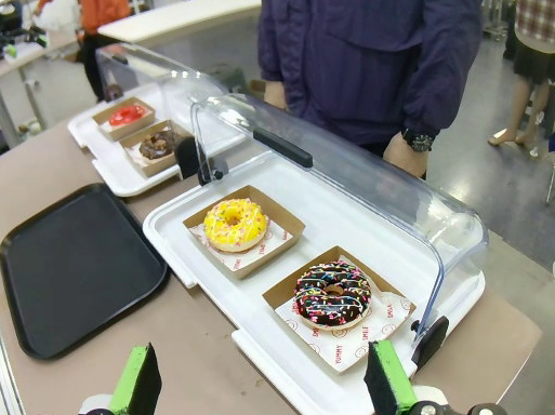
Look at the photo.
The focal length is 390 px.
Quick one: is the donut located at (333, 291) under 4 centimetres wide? nope
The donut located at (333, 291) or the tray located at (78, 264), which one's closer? the donut
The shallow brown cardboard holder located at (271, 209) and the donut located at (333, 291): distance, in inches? about 7.7 inches
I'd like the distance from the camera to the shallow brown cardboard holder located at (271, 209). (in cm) about 60.5 centimetres
